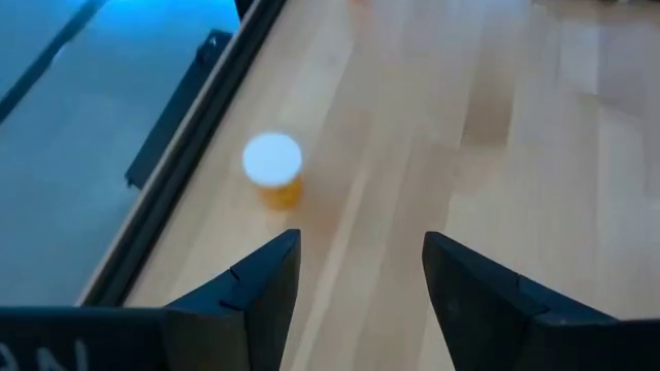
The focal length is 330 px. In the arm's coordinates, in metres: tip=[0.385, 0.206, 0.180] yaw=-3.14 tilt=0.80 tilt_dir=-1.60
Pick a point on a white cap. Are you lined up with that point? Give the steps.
White cap: pixel (271, 153)
Going straight down, the gripper lands at: (339, 309)
Error right in the image ≈ -0.054 m
Error up in the image ≈ 0.104 m
Image right, in the arm's axes = (cos(yaw), sin(yaw)) = (cos(-3.14), sin(-3.14)) = (-1.000, -0.002)
Image up, in the arm's axes = (-sin(yaw), cos(yaw)) = (0.002, -1.000)
Move = error right × image right + error up × image up = -0.054 × (-1.000, -0.002) + 0.104 × (0.002, -1.000) = (0.054, -0.104) m
Goal = tip + move = (0.385, 0.206) + (0.054, -0.104) = (0.439, 0.102) m
Length of the move = √(0.054² + (-0.104)²) = 0.117 m
Lined up (within 0.02 m)? 0.117 ≥ 0.02, so no
